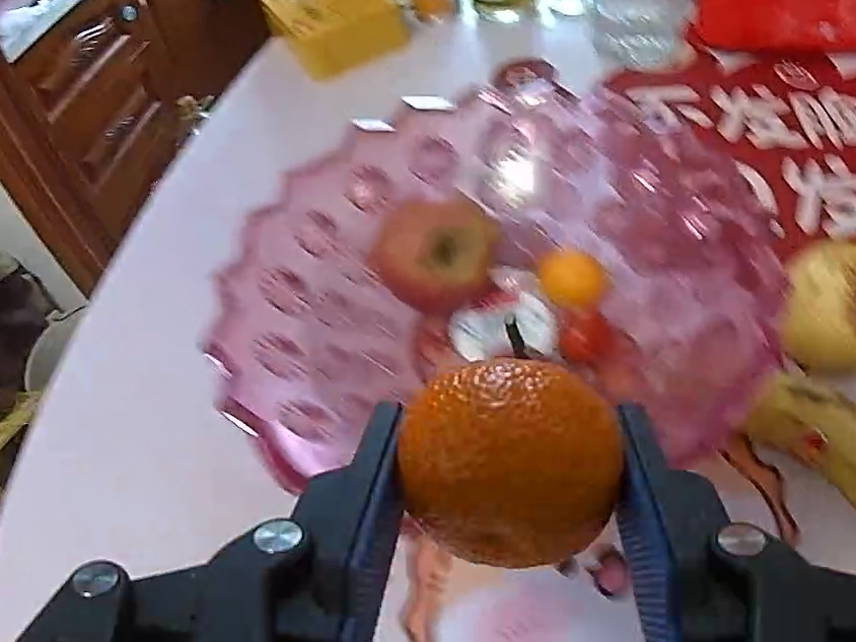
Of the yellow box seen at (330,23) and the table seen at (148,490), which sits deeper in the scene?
The farther one is the yellow box.
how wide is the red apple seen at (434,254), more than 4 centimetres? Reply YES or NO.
YES
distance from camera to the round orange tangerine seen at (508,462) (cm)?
It's 9.1 centimetres away.
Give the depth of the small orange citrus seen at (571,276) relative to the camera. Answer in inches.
Depth: 12.6 inches.
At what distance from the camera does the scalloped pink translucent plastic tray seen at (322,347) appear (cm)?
Somewhere near 30.8 centimetres.
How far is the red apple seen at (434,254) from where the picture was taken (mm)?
The red apple seen at (434,254) sits about 311 millimetres away.
